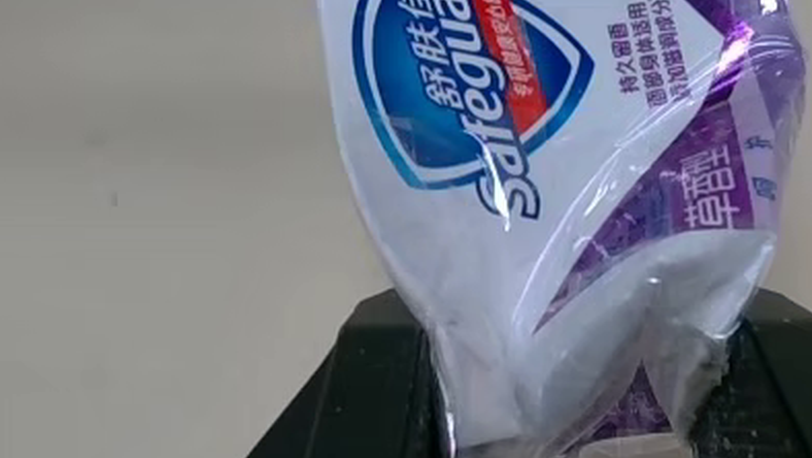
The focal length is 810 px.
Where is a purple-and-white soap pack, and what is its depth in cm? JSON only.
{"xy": [565, 62], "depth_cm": 9.0}
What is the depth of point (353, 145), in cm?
8.6
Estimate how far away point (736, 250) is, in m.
0.081
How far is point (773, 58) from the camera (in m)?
0.091
